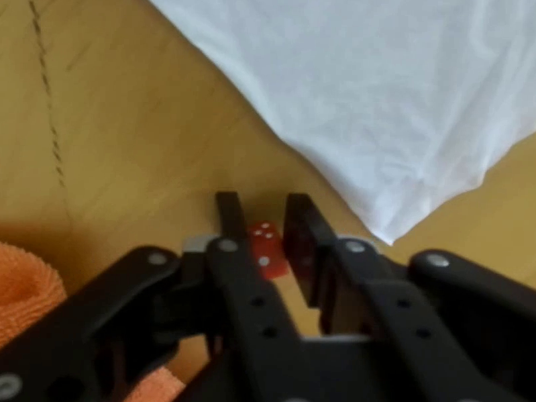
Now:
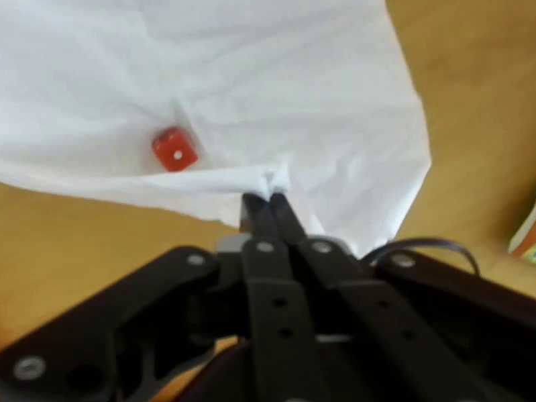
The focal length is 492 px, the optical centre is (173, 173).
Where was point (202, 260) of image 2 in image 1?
on the gripper
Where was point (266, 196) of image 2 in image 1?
moved
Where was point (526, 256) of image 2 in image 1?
out of view
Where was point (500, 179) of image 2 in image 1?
out of view
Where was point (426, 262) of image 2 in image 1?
on the gripper
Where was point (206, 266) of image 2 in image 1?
on the gripper
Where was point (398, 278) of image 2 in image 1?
on the gripper
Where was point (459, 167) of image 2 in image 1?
out of view
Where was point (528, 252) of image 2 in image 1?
out of view
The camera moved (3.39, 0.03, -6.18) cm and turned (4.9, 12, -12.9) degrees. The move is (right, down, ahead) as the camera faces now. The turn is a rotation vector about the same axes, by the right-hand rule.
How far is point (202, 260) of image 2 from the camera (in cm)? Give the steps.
Match in image 1: it moves with the camera, so can't triangulate
Estimated depth: about 11.9 cm
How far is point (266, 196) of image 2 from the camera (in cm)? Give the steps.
Match in image 1: it moved, so can't triangulate
Estimated depth: about 16.2 cm
